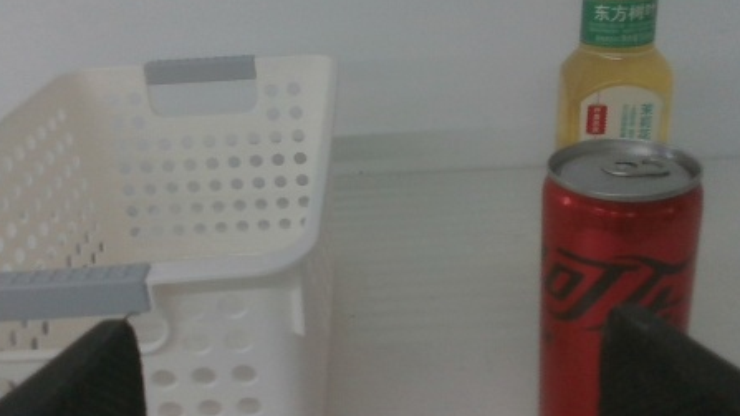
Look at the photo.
Operator: Gripper's leading side when heading for the red can at (621, 189), camera view: right or left?
[A] right
[B] left
Robot: [A] right
Operator: A stop to keep the red can at (621, 189) from being dragged toward the gripper should go on which side of the red can at (621, 189), left or right, in the camera's view?
[A] right
[B] left
Robot: [B] left
Operator: Would the red can at (621, 189) need a longer hook than the bottle at (615, 101) to pull it in to the camera?
[A] yes
[B] no
Robot: [B] no
